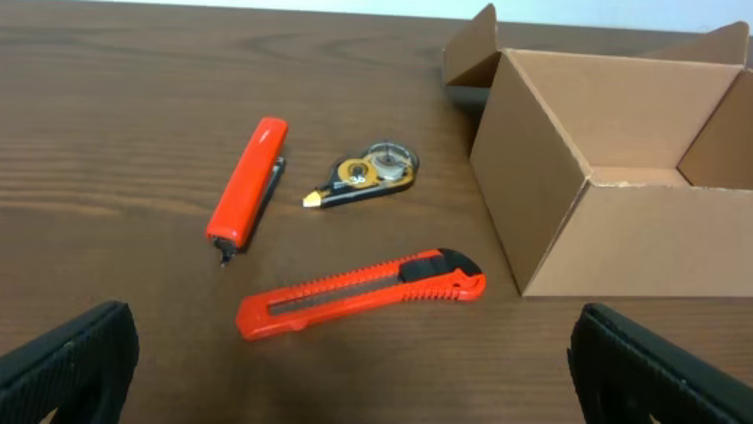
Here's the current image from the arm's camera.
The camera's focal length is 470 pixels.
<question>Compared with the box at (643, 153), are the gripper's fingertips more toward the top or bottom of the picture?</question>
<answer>The gripper's fingertips are closer to the bottom edge than the box at (643, 153).</answer>
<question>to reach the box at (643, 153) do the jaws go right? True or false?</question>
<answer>true</answer>
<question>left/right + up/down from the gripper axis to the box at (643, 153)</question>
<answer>The in-plane displacement from the gripper axis to the box at (643, 153) amounts to 24.5 centimeters to the right and 9.4 centimeters down.</answer>
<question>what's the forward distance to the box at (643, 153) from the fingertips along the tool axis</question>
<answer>The gripper's remaining advance to be level with the box at (643, 153) is 28.6 centimeters.</answer>
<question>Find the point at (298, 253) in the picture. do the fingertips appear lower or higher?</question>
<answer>The fingertips are lower in the picture.</answer>
